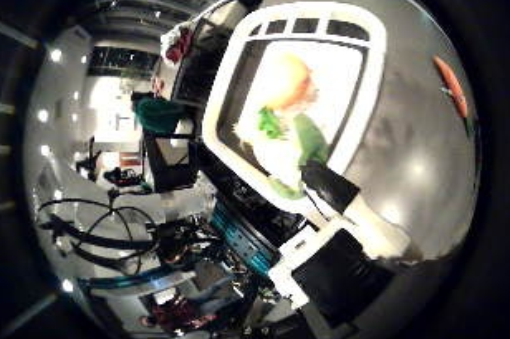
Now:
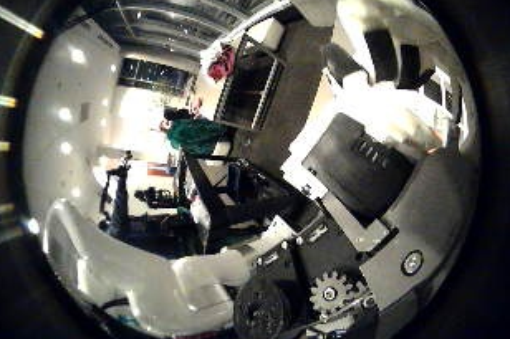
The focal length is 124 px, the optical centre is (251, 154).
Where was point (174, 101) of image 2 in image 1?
[142, 86]
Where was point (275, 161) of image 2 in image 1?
hidden
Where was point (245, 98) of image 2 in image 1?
[207, 77]
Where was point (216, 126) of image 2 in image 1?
[176, 106]
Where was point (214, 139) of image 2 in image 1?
[175, 119]
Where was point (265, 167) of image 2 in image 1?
hidden
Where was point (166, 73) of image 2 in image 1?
[135, 58]
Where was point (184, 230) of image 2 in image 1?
hidden
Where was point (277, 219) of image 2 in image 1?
[199, 173]
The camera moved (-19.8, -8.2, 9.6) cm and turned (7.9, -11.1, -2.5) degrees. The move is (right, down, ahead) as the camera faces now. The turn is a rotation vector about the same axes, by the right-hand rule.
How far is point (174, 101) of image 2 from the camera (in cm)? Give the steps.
Same point in image 1: (142, 86)
Lens distortion: too large to triangulate
Estimated depth ≈ 493.3 cm
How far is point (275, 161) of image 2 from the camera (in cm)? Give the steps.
Same point in image 1: hidden, so can't triangulate
Estimated depth ≈ 127.3 cm
